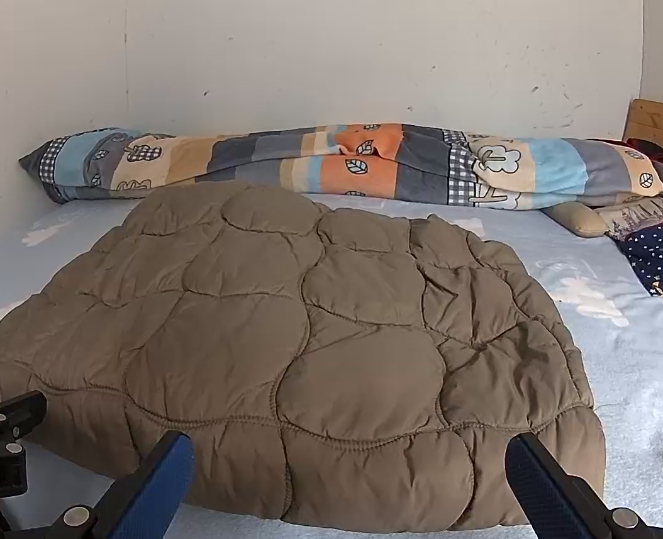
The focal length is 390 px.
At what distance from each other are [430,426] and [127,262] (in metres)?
0.28

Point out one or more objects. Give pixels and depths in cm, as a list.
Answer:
- rolled patchwork blanket [345, 162]: 84.4 cm

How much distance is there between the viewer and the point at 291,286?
0.918ft

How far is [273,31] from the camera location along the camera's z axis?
111.3cm

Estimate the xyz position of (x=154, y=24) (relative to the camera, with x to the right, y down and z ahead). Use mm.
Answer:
(-658, -936, 1118)

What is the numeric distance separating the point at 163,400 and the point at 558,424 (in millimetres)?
226

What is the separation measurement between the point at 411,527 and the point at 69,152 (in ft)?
3.81

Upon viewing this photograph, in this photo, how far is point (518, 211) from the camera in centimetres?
81.0

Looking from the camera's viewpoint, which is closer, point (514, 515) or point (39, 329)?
point (514, 515)

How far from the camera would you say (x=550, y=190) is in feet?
2.39

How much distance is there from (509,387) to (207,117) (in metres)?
1.36

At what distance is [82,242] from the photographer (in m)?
0.68

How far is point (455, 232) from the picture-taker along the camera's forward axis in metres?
0.39

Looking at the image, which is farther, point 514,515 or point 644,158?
point 644,158

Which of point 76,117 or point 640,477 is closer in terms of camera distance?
point 640,477

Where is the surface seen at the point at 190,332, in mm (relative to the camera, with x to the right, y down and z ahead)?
(-92, 39, 237)

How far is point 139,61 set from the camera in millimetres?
1189

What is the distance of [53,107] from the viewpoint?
922 mm
